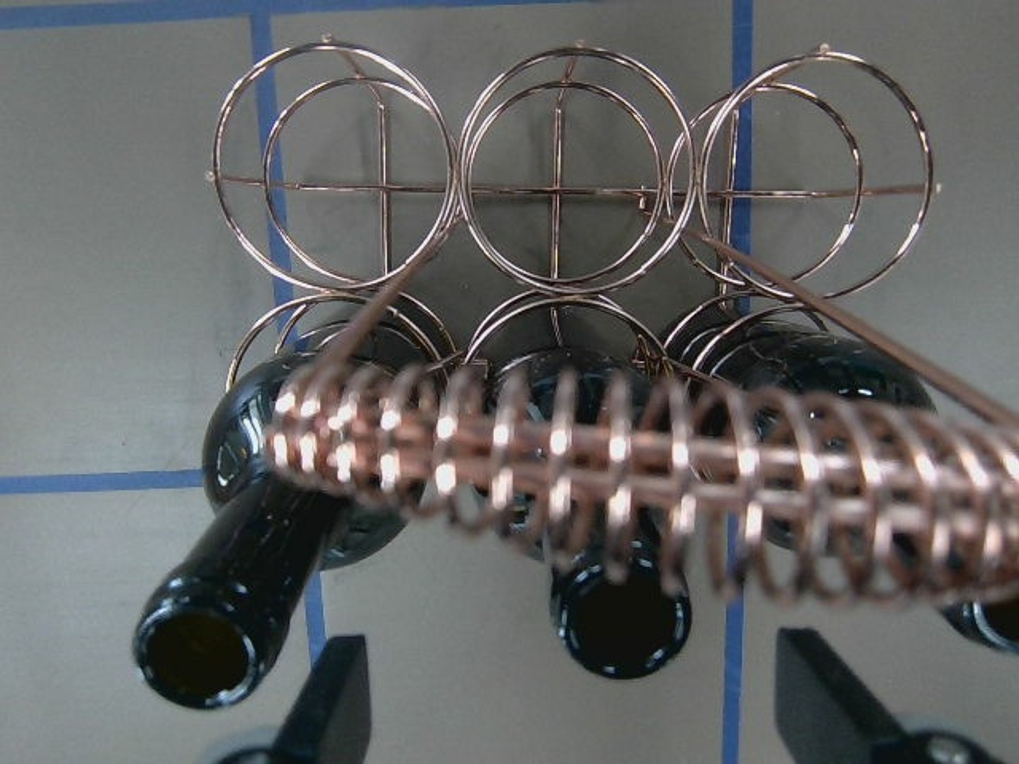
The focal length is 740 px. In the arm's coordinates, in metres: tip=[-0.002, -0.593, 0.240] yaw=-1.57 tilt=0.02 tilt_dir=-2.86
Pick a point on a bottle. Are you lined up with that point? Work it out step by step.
Bottle: at (621, 629)
Going straight down, the gripper lands at: (567, 648)
Offset right in the picture ≈ 0.010 m
Offset up in the picture ≈ 0.009 m
Picture right, in the arm's axes = (cos(yaw), sin(yaw)) = (cos(-1.57), sin(-1.57)) = (0.001, -1.000)
Picture up, in the arm's axes = (-sin(yaw), cos(yaw)) = (1.000, 0.001)
Move = offset right × picture right + offset up × picture up = 0.010 × (0.001, -1.000) + 0.009 × (1.000, 0.001) = (0.009, -0.010) m
Target = tip + move = (-0.002, -0.593) + (0.009, -0.010) = (0.007, -0.603) m
Distance to move = √(0.009² + (-0.010)²) = 0.013 m
Lined up (within 0.02 m)? 0.013 < 0.02, so yes
